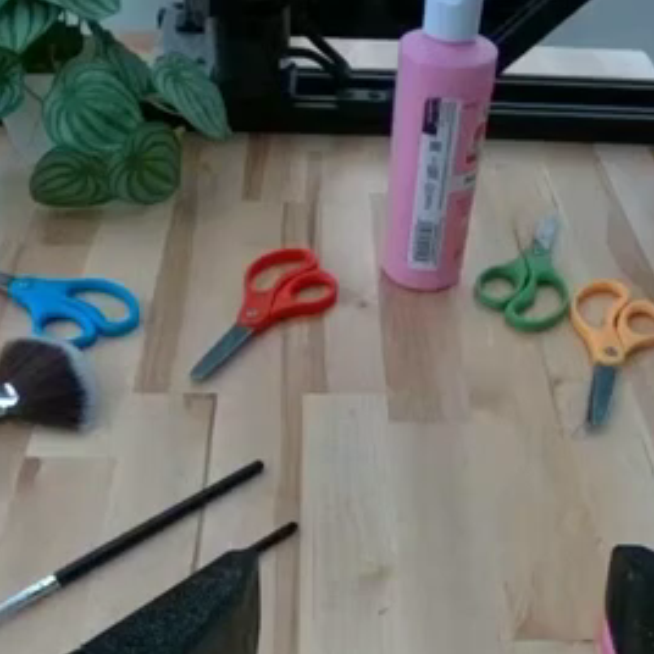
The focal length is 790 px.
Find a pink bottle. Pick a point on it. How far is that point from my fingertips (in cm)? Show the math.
Where the fingertips would meet: pixel (439, 579), depth: about 11.0 cm
Pink bottle: pixel (447, 54), depth: about 38.2 cm
Ahead = object depth - fingertip depth = 38.2 - 11.0 = 27.2 cm
Right of the fingertips: about 3.0 cm
Down from the fingertips: about -20.7 cm
Distance = sqrt(ahead^2 + right^2 + down^2) = sqrt(27.2^2 + 3.0^2 + (-20.7)^2) = 34.3 cm
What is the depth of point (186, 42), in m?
0.594
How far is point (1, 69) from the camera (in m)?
0.466
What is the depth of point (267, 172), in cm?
56.2
